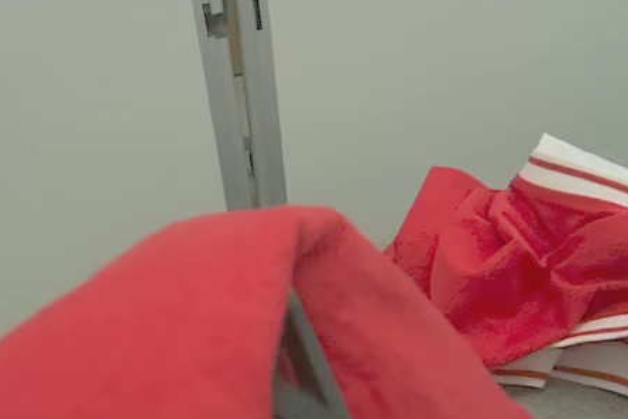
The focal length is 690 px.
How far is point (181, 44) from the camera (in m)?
0.76
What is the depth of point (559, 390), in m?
0.33
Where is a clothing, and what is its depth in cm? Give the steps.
Position in the image: (614, 278)
Opposite edges: (592, 383), (627, 168)
Apparent size = √((627 - 592)² + (383 - 168)²) = 218 px
True size ≈ 10.4 cm
Depth = focal length · true size / apparent size = 690 · 10.4 / 218 = 32.9 cm
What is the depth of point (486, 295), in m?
0.33
